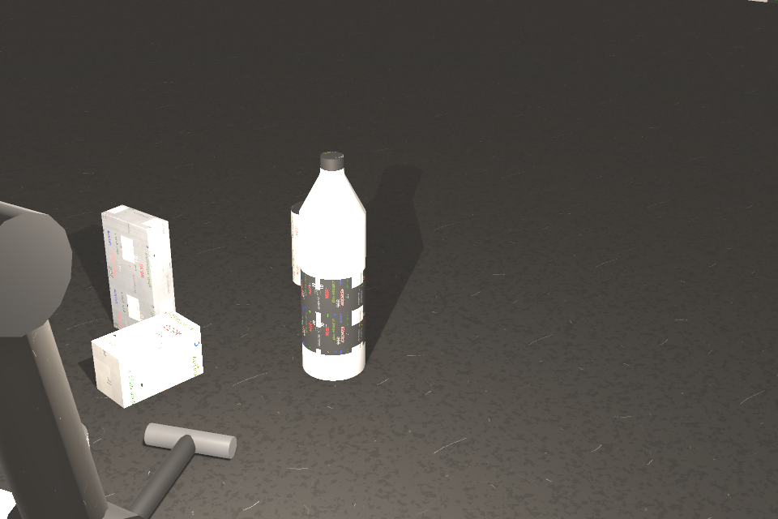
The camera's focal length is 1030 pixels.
Prompt: Depth of the box at (147, 358) from the viewer? Reply in plain English.
Response: From the lens, the box at (147, 358) is about 4.4 ft away.

Prompt: is the camera less than 10 ft away from the bottle at (332, 275)
Response: Yes.

Prompt: The hammer at (177, 460) is how far from the camera? Reply in plain English.
Response: The hammer at (177, 460) is at a depth of 4.0 ft.

Prompt: What is the depth value of the point at (168, 328)? Reply in plain English.
Response: The distance between the lens and the point at (168, 328) is 4.6 ft.

Prompt: Say whether the point at (113, 53) sits closer to the lens than the point at (147, 419) does.
Response: No.

